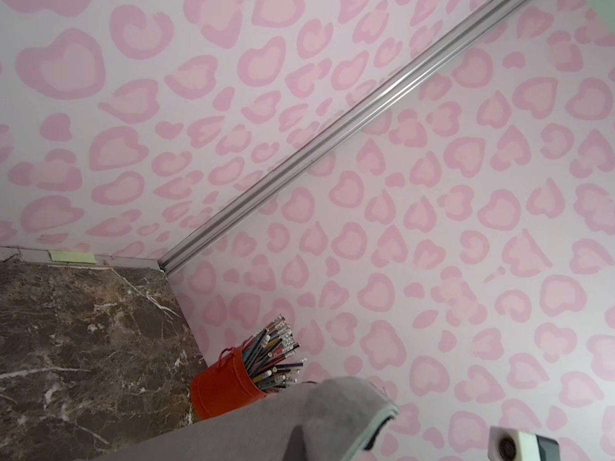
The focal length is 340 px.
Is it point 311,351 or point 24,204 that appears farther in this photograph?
point 311,351

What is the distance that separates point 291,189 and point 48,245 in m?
0.422

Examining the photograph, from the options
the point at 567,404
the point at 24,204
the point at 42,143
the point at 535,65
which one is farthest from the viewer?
the point at 535,65

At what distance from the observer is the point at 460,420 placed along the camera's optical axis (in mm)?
584

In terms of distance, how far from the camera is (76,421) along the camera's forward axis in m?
0.384

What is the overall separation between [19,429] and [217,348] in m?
0.397

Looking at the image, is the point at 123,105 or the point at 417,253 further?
the point at 417,253

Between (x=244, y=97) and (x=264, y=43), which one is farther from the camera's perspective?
(x=244, y=97)

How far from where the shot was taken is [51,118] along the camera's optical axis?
35.8cm

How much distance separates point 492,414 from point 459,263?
0.844 feet

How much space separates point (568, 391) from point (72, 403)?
0.749m

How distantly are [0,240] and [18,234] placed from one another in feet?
0.066

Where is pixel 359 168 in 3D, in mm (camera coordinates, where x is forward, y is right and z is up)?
(689, 107, 115)

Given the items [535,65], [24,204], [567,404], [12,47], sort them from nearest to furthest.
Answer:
1. [12,47]
2. [24,204]
3. [567,404]
4. [535,65]

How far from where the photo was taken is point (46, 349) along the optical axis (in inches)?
15.90

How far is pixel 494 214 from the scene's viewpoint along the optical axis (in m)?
0.620

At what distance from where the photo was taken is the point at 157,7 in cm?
33.4

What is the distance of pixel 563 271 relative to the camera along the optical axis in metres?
0.580

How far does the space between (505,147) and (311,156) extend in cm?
36.7

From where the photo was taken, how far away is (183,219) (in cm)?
66.0

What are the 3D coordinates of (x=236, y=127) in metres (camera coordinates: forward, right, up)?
(0.532, -0.109, 0.147)

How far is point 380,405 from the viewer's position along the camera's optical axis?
83 mm

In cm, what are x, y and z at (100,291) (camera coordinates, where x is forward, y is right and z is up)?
(52.8, -32.4, -9.2)
